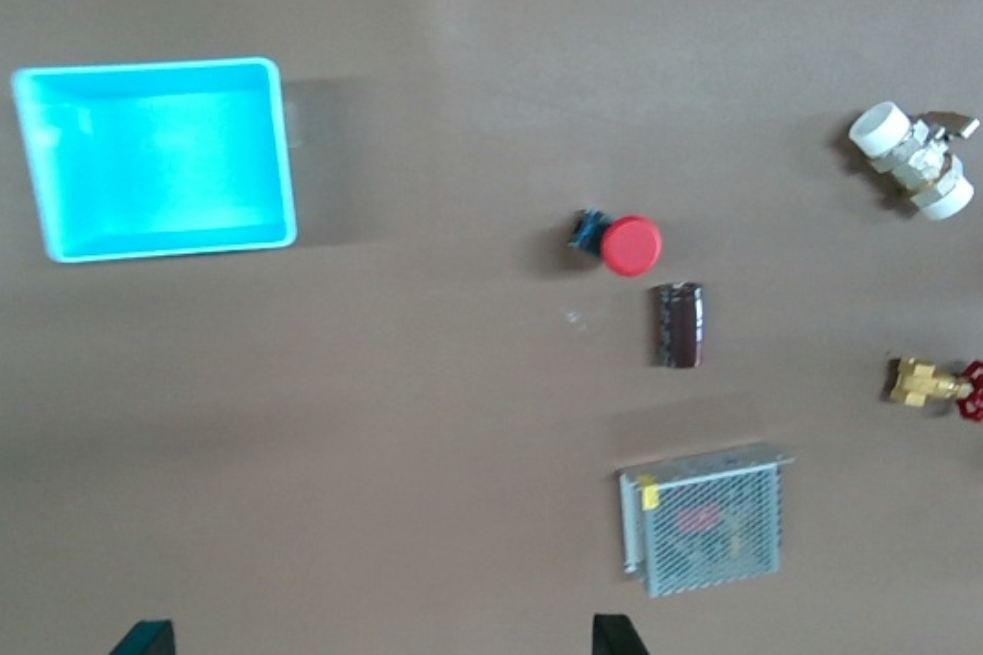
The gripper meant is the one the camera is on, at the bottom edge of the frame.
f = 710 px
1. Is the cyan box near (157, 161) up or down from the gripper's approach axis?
up
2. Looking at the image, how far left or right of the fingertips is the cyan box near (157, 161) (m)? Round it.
0.17 left
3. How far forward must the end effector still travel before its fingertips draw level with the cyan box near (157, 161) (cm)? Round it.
32
